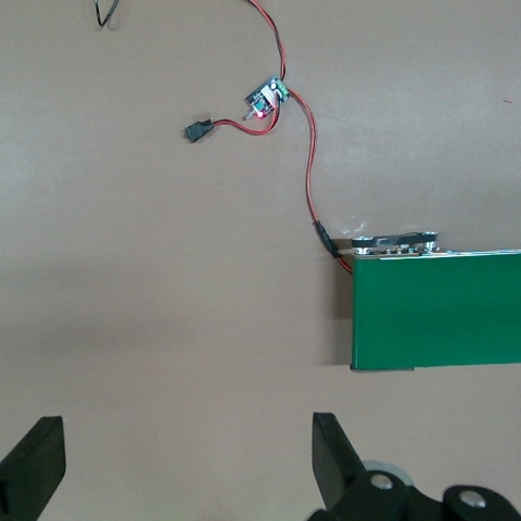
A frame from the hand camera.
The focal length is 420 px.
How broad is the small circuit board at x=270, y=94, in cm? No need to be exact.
around 4 centimetres
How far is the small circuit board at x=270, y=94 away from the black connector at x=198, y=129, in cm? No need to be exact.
around 11 centimetres
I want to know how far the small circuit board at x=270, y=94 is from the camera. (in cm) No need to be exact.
around 55 centimetres
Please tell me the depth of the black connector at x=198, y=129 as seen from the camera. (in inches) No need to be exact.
around 22 inches
